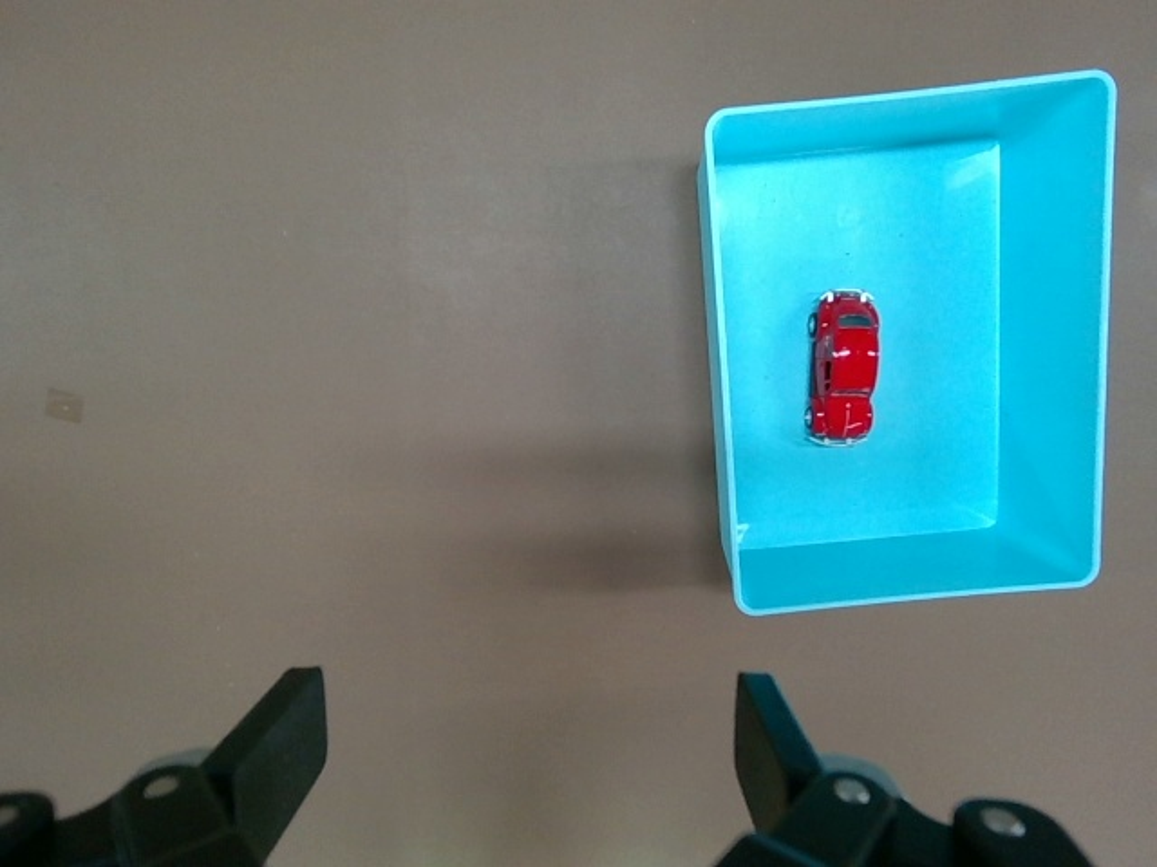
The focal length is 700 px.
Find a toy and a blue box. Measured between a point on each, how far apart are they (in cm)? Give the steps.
Toy: pixel (845, 320), depth ≈ 49.5 cm
Blue box: pixel (959, 203), depth ≈ 51.1 cm
Difference in the image plane ≈ 12.8 cm
Depth difference = 51.1 - 49.5 = 1.6 cm
Total distance = √(difference in the image plane² + depth difference²) = √(12.8² + 1.6²) = 12.9 cm
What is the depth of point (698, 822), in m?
0.60
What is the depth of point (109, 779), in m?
0.61
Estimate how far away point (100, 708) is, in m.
0.59
